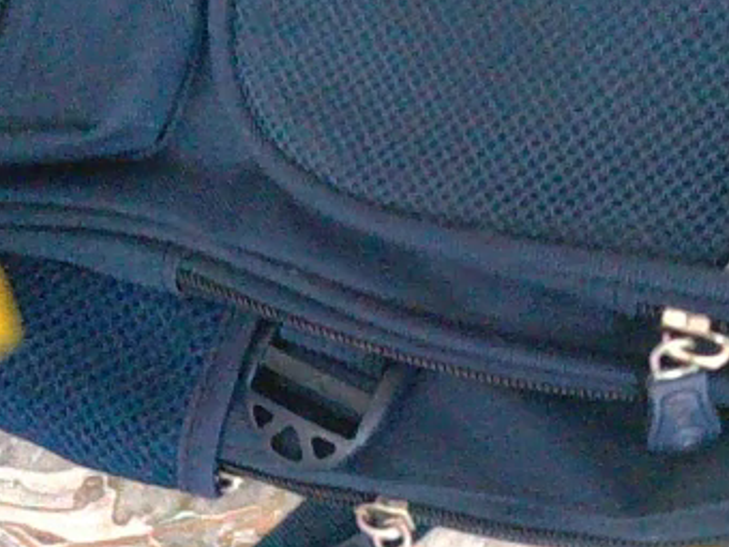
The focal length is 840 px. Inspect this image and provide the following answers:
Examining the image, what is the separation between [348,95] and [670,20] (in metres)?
0.05

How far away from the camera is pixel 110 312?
0.16 m

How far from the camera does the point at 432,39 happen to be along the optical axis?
0.13 m

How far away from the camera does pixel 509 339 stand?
0.450ft

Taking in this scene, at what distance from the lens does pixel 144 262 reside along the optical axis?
0.511ft

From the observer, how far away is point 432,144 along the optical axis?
13.1cm

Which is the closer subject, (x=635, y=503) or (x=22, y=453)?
(x=635, y=503)

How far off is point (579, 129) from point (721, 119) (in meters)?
0.02

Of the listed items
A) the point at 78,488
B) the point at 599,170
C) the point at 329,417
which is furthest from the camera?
the point at 78,488

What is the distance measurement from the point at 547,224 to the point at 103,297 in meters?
0.09

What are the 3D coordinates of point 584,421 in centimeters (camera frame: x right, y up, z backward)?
(4.0, -2.7, -14.8)

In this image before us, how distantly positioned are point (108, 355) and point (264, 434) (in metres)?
0.03

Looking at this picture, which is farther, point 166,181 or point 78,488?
point 78,488

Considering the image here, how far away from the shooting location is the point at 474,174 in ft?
0.42

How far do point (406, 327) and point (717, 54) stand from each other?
2.52 inches

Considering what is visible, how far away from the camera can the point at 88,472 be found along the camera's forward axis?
0.726ft

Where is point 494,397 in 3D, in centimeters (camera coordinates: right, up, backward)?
(2.4, -2.3, -15.3)

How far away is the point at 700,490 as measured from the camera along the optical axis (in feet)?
0.46

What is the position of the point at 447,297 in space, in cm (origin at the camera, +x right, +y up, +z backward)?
(1.4, -0.4, -13.9)

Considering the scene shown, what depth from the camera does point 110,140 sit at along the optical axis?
157 mm

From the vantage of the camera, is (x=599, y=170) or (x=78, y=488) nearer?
(x=599, y=170)

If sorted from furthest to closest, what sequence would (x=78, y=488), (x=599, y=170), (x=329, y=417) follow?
(x=78, y=488), (x=329, y=417), (x=599, y=170)

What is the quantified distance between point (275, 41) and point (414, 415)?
0.07 meters
